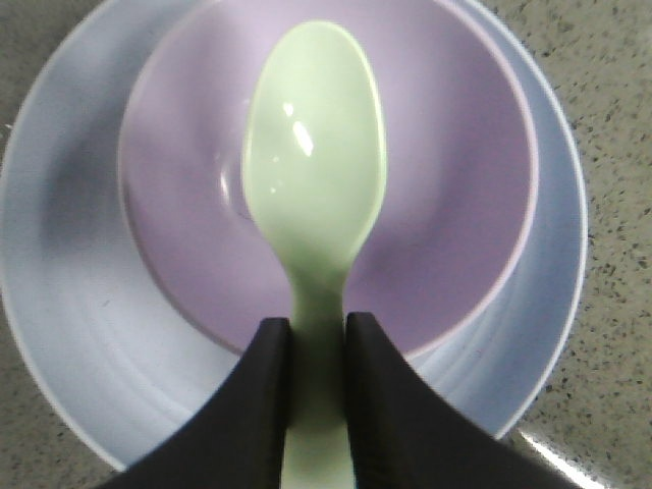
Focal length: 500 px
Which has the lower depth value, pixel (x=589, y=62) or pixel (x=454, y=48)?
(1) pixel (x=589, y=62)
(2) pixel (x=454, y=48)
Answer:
2
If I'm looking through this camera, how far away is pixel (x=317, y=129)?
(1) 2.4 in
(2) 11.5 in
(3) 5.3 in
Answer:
3
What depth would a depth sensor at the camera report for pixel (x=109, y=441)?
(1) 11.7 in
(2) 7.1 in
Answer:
2
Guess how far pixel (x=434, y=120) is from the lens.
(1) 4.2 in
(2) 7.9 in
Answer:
2
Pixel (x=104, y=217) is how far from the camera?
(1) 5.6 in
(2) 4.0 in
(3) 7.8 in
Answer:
3
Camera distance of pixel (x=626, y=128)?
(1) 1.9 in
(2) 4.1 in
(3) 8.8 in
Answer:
3
